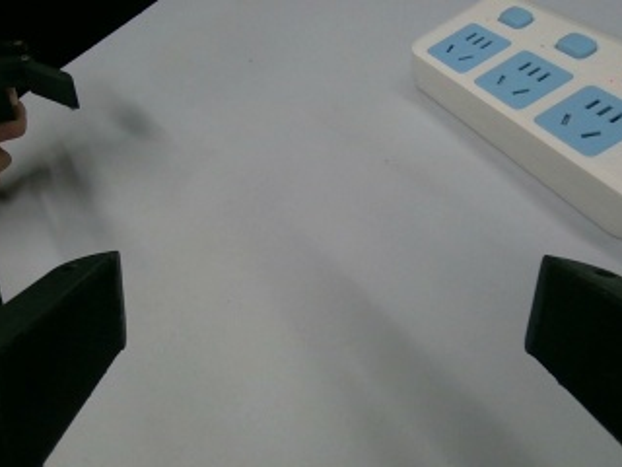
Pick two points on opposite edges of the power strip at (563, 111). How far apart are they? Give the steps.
True size ≈ 7.6 cm
Edge pixels: (522, 167), (617, 41)
Size in pixels = sqrt((617 - 522)^2 + (167 - 41)^2) = 158 px
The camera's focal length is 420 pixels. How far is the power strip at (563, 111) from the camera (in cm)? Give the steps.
Depth = focal length * true size / size in pixels = 420 * 7.6 / 158 = 20.2 cm
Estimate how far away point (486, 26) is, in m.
0.247
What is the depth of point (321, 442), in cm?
18.4
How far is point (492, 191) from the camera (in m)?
0.220
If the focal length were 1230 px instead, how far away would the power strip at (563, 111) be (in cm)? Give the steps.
Depth = focal length * true size / size in pixels = 1230 * 7.6 / 158 = 59.2 cm
